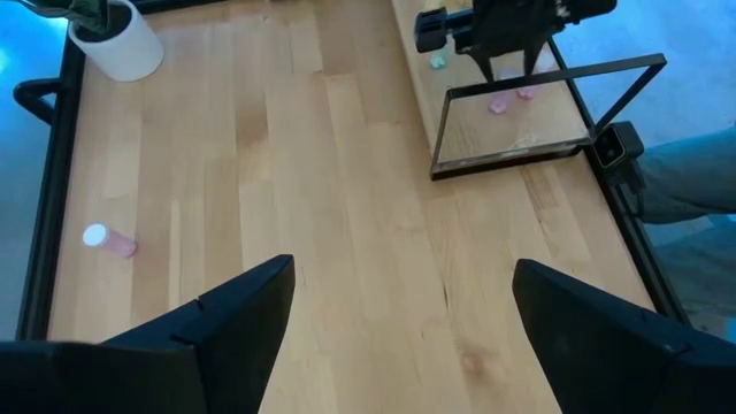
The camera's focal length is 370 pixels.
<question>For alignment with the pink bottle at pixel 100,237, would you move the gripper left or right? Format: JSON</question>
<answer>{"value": "left"}</answer>
